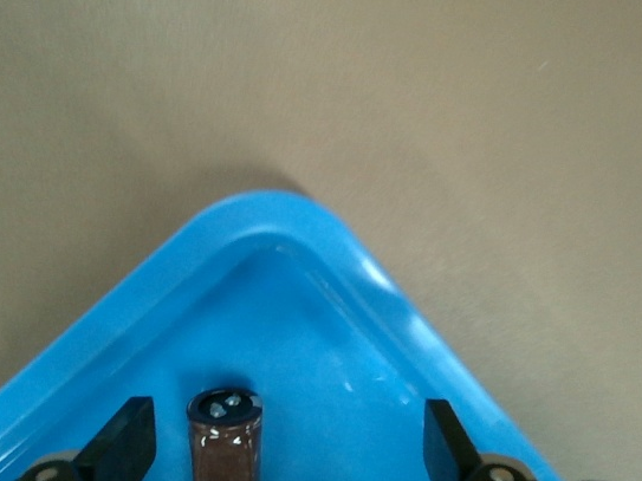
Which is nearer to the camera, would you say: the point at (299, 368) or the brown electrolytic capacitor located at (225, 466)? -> The brown electrolytic capacitor located at (225, 466).
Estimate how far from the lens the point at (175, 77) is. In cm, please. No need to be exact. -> 17 cm.
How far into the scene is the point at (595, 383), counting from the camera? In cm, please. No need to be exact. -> 20 cm.
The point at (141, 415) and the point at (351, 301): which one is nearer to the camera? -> The point at (141, 415).
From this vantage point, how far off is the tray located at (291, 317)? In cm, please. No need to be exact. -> 19 cm.
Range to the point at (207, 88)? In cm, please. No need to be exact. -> 17 cm.
